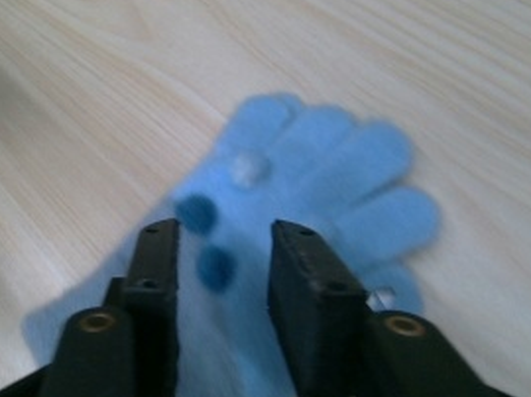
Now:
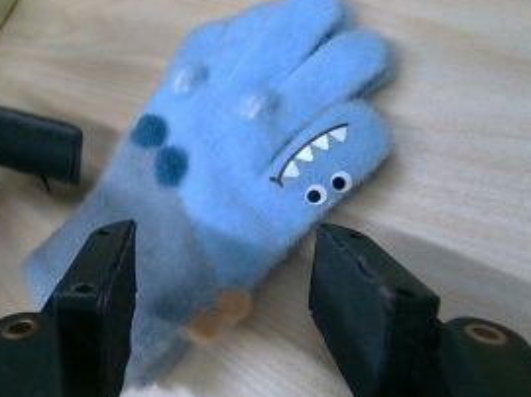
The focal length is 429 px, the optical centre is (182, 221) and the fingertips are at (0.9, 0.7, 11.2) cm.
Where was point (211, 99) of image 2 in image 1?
[272, 204]
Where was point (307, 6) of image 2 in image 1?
[384, 148]
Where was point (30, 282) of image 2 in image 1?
[30, 338]
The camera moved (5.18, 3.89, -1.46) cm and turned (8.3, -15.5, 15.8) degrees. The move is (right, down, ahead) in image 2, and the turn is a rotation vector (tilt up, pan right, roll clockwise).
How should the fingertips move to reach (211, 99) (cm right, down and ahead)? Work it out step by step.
In image 1: (272, 204)
Lens distortion: small
Corrected for the turn = (272, 204) rotated by (-8.3, 15.5, -15.8) degrees = (402, 224)
Shift in x = 402 − 211 = 191 px
Pixels from centre = 402 − 182 = 220 px
Depth = (focal length × move right − pixels from centre × move ahead) ÷ shift = (429 × 5.18 − 220 × (-1.46)) ÷ 191 = (2222.22 − (-321.2)) ÷ 191 = 2543.42 ÷ 191 = 13.3 cm
Right of the camera = (x − centre x) × depth ÷ focal length = (211 − 182) × 13.3 ÷ 429 = 0.9 cm
Down from the camera = (y − centre y) × depth ÷ focal length = (99 − 221) × 13.3 ÷ 429 = -3.8 cm
Offset = (right, down, depth) − fingertips = (0.9, -3.8, 13.3) − (0.9, 0.7, 11.2) = (0.0, -4.5, 2.1) cm
Between the fingers? no
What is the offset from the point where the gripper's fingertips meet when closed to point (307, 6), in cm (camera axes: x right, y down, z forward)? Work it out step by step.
In image 1: (384, 148)
Lens distortion: small
Corrected for the turn = (384, 148) rotated by (-8.3, 15.5, -15.8) degrees = (516, 126)
Shift in x = 516 − 307 = 209 px
Pixels from centre = 516 − 182 = 334 px
Depth = (focal length × move right − pixels from centre × move ahead) ÷ shift = (429 × 5.18 − 334 × (-1.46)) ÷ 209 = (2222.22 − (-487.64)) ÷ 209 = 2709.86 ÷ 209 = 13.0 cm
Right of the camera = (x − centre x) × depth ÷ focal length = (307 − 182) × 13.0 ÷ 429 = 3.8 cm
Down from the camera = (y − centre y) × depth ÷ focal length = (6 − 221) × 13.0 ÷ 429 = -6.5 cm
Offset = (right, down, depth) − fingertips = (3.8, -6.5, 13.0) − (0.9, 0.7, 11.2) = (2.9, -7.2, 1.8) cm
Between the fingers? no
